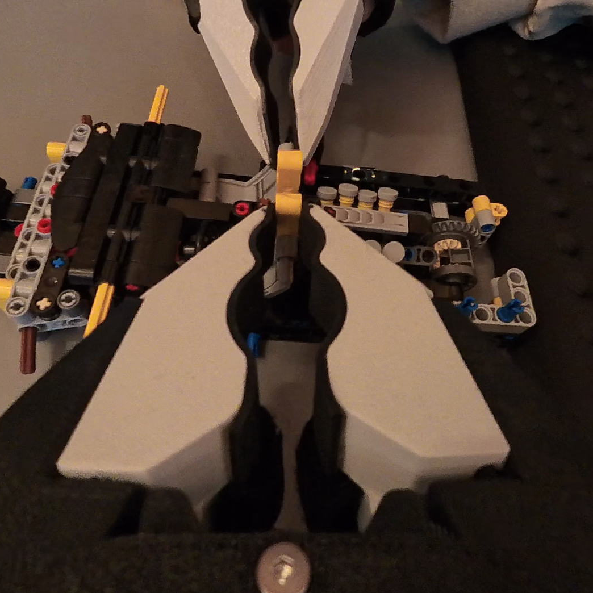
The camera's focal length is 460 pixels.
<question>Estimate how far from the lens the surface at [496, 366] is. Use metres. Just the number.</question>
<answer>0.082</answer>
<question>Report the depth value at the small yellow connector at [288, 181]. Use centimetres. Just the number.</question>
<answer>14.7</answer>
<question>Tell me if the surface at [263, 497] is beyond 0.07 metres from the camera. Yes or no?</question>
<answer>Yes</answer>
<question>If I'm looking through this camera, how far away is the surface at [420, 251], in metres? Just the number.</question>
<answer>0.177</answer>
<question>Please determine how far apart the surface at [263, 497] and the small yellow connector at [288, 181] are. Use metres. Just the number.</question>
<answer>0.105</answer>
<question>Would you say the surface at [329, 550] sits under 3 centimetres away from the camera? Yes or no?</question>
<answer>No</answer>
